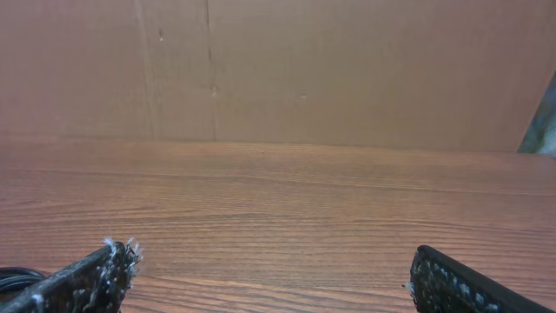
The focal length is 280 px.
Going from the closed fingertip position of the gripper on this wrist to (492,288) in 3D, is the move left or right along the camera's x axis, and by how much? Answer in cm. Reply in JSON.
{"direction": "right", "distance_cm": 5.0}

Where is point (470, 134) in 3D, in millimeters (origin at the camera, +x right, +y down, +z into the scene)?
(422, -45, 605)

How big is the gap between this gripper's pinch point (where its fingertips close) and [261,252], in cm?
26.1

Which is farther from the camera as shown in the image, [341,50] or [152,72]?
[152,72]

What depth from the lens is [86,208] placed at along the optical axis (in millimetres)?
418

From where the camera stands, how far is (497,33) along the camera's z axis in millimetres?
520

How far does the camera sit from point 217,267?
32.1 centimetres

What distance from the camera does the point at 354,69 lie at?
56.5 cm

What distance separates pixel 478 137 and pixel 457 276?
66.9 cm

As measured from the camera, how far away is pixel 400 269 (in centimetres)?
32.0

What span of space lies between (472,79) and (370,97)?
0.655 ft

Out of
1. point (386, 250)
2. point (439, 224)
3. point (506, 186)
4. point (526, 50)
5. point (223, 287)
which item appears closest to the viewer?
point (223, 287)

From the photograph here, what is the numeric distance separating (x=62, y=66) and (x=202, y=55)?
0.314 meters

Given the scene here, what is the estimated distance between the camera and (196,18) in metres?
0.548

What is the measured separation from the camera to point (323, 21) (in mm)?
534

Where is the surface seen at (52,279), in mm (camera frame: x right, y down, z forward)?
(-53, 30, 66)

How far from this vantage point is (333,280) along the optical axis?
0.306m

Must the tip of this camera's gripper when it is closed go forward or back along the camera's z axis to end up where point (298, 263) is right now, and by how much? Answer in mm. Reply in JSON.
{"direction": "forward", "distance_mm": 233}

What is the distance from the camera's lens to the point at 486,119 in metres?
0.590

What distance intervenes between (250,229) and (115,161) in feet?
1.134

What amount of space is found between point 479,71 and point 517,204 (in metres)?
0.270

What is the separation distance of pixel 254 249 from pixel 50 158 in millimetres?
490

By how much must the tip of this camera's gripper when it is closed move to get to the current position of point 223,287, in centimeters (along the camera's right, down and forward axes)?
(-5.5, 10.5, 20.2)

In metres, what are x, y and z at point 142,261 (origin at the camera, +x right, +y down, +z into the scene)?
(-0.155, 0.124, 0.328)

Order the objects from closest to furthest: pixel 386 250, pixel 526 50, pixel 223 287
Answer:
pixel 223 287 < pixel 386 250 < pixel 526 50

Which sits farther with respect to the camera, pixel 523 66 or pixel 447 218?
pixel 523 66

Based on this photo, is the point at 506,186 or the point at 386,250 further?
the point at 506,186
